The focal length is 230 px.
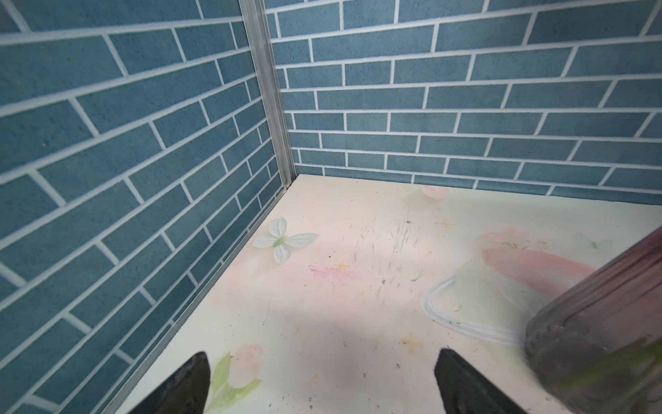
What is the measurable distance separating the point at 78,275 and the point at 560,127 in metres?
0.710

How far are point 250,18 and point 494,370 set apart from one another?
61.9 cm

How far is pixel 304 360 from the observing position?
10.52 inches

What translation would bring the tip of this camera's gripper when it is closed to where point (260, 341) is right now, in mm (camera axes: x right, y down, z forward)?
(-76, 83, 195)

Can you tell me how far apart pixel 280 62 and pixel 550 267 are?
563 millimetres

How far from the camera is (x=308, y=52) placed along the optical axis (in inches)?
17.54

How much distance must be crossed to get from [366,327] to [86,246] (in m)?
0.340

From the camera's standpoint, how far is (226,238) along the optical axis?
0.466 meters

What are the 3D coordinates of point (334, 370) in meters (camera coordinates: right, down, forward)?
(0.013, 0.148, 0.256)

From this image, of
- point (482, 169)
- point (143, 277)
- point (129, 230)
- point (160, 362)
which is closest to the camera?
point (160, 362)

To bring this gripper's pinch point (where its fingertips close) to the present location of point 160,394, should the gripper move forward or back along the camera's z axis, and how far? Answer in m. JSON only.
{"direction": "back", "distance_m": 0.023}

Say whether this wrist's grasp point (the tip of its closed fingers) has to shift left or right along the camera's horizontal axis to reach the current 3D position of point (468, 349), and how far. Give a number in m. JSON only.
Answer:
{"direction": "right", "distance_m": 0.163}

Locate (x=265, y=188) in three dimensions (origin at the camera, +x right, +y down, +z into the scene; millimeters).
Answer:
(-144, -89, 583)

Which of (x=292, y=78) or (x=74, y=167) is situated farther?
(x=292, y=78)

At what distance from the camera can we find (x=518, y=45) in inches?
13.60

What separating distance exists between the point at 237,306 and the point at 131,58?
0.321 metres

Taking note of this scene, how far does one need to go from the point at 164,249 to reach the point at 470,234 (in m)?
0.486

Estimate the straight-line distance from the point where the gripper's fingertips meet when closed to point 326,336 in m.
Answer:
0.204

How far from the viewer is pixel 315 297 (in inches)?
12.85

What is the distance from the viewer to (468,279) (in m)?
0.320

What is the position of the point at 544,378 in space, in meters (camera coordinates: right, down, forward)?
(0.211, 0.133, 0.218)

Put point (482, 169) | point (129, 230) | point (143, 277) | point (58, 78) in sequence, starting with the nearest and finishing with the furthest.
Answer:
point (58, 78) < point (129, 230) < point (143, 277) < point (482, 169)

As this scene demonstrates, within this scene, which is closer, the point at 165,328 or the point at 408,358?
the point at 408,358

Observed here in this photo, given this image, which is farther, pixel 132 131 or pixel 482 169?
pixel 482 169

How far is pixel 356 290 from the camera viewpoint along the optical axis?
1.071 feet

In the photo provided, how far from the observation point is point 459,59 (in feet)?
1.234

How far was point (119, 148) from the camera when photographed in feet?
0.923
